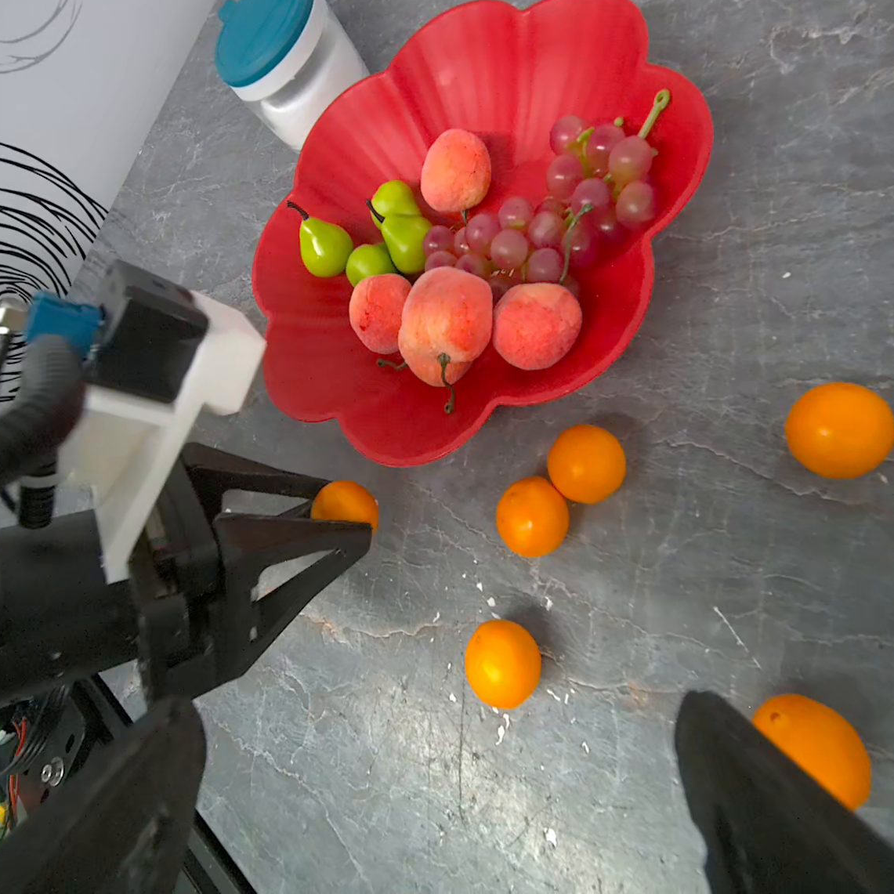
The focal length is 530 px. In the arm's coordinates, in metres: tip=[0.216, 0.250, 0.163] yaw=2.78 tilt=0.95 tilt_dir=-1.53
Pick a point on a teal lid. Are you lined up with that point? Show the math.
Teal lid: at (265, 27)
Spot straight below the gripper: (605, 676)
Error right in the picture ≈ -0.158 m
Error up in the picture ≈ 0.366 m
Picture right, in the arm's axes = (cos(yaw), sin(yaw)) = (cos(2.78), sin(2.78)) = (-0.935, 0.354)
Picture up, in the arm's axes = (-sin(yaw), cos(yaw)) = (-0.354, -0.935)
Move = error right * picture right + error up * picture up = -0.158 * (-0.935, 0.354) + 0.366 * (-0.354, -0.935) = (0.018, -0.398) m
Target = tip + move = (0.216, 0.250) + (0.018, -0.398) = (0.234, -0.148) m
Distance to move = sqrt(0.018^2 + (-0.398)^2) = 0.398 m
Lined up (within 0.02 m)? 0.398 >= 0.02, so no
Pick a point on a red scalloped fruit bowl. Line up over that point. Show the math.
Red scalloped fruit bowl: at (516, 50)
Spot straight below the gripper: (605, 676)
Error right in the picture ≈ -0.004 m
Error up in the picture ≈ 0.301 m
Picture right, in the arm's axes = (cos(yaw), sin(yaw)) = (cos(2.78), sin(2.78)) = (-0.935, 0.354)
Picture up, in the arm's axes = (-sin(yaw), cos(yaw)) = (-0.354, -0.935)
Move = error right * picture right + error up * picture up = -0.004 * (-0.935, 0.354) + 0.301 * (-0.354, -0.935) = (-0.103, -0.283) m
Target = tip + move = (0.216, 0.250) + (-0.103, -0.283) = (0.113, -0.033) m
Distance to move = sqrt((-0.103)^2 + (-0.283)^2) = 0.301 m
Lined up to begin with (within 0.02 m)? 0.301 >= 0.02, so no
